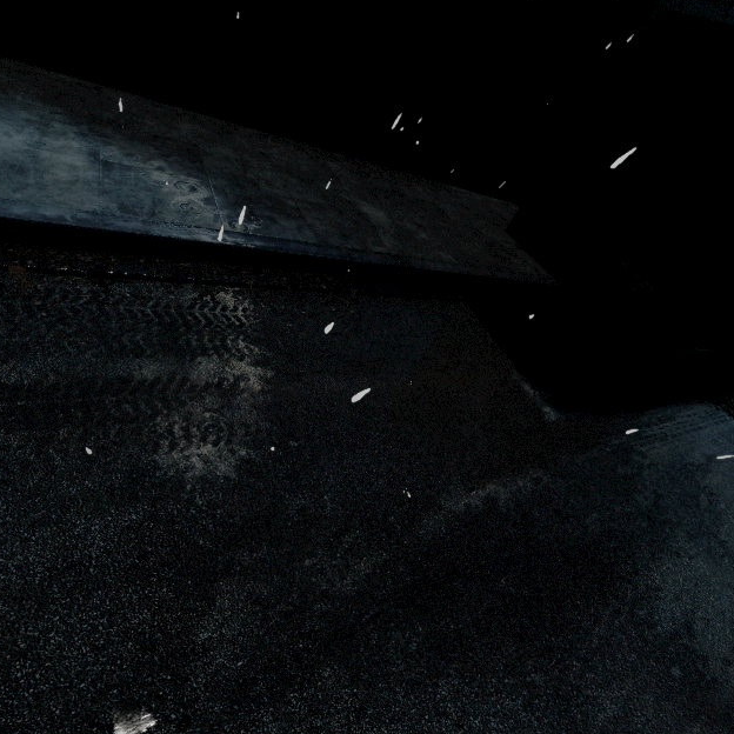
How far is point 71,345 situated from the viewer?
3061 millimetres

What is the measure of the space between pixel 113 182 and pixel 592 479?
6.55 metres

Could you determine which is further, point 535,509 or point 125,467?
point 535,509

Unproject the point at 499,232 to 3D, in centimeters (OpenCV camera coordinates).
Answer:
(313, -318, 892)

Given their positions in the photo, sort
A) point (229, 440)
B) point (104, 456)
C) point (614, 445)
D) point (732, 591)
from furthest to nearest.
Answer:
1. point (614, 445)
2. point (732, 591)
3. point (229, 440)
4. point (104, 456)

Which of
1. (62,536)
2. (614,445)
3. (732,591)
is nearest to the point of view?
(62,536)

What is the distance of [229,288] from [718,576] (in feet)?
20.3

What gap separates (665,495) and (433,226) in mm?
5727

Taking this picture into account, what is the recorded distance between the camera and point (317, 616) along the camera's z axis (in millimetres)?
2404

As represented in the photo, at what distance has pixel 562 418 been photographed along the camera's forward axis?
16.5 feet

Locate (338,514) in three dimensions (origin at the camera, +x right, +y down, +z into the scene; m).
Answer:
(-0.22, 1.15, 2.93)

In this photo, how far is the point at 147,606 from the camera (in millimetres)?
2128

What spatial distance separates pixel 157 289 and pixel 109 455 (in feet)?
6.28

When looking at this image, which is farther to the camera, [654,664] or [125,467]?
[654,664]

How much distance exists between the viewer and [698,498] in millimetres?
4927

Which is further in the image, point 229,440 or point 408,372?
point 408,372

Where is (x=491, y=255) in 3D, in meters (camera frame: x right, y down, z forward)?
(2.49, -2.23, 7.57)

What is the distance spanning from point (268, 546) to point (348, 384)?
180 centimetres

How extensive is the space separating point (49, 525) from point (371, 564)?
2.04 meters

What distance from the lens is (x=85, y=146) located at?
15.4ft

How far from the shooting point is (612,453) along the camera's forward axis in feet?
16.0

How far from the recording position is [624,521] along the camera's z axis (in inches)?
161

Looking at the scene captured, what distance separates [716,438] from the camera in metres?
6.35
